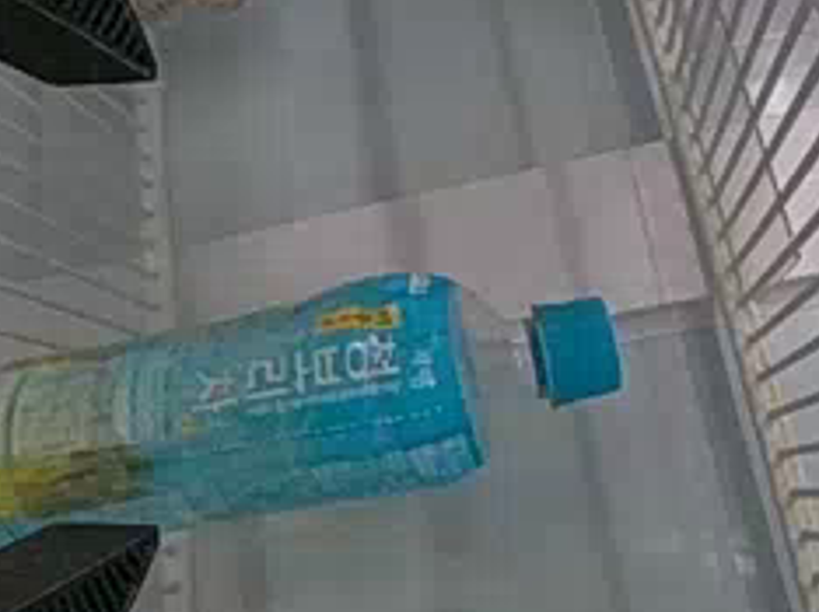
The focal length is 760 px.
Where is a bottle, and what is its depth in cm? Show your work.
Location: (323, 403)
Edges: (267, 313), (298, 506)
Apparent span = √((298 - 267)² + (506 - 313)²) = 195 px
True span ≈ 5.9 cm
Depth = focal length · true span / apparent span = 760 · 5.9 / 195 = 23.0 cm
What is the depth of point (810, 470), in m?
0.357
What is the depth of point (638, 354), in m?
0.370
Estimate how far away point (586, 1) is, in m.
0.418
